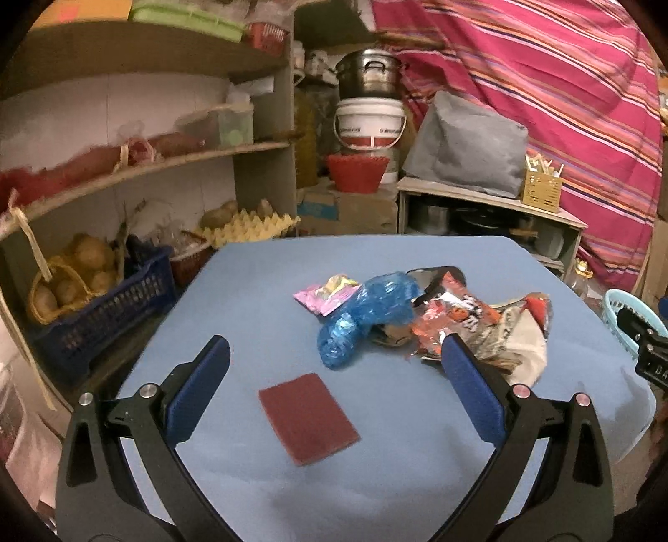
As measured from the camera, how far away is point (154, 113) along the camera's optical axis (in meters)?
0.502

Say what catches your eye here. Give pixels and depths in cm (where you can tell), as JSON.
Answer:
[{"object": "pink wrapper", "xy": [326, 294]}, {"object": "crumpled blue plastic bag", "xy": [363, 316], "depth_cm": 25.5}, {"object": "blue table", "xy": [417, 479], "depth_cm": 14.5}, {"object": "blue crate", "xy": [104, 308]}]

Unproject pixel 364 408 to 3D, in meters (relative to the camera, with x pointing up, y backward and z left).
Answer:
(-0.135, -0.215, -0.029)

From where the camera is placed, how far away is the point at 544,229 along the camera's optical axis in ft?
2.561

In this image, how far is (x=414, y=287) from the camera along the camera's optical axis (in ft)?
0.749

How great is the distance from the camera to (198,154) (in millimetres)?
450

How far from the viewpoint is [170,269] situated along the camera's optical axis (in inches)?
17.86

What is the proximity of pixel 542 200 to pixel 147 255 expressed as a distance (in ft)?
3.959

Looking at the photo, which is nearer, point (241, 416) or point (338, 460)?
point (338, 460)

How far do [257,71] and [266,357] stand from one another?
896 millimetres

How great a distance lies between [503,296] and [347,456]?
344mm

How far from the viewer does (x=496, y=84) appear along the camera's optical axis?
787 mm

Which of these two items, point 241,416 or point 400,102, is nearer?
point 241,416

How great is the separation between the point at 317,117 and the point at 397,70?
1.429 feet

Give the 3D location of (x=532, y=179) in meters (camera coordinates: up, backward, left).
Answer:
(0.304, -0.678, -0.704)

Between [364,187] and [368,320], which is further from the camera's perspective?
[364,187]

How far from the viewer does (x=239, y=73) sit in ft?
2.211

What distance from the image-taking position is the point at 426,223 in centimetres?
96.7
